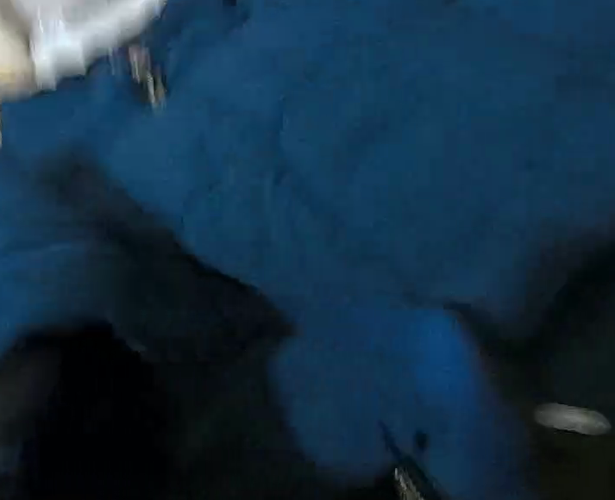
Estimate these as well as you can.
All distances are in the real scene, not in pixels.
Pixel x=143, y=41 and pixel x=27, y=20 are 757 millimetres apart.
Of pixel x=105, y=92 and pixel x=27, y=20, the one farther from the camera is pixel x=27, y=20.
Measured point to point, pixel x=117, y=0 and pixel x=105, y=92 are 688 millimetres apart.
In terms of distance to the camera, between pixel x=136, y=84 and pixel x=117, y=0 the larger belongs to pixel x=117, y=0.
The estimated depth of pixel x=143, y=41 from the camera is 319 millimetres.
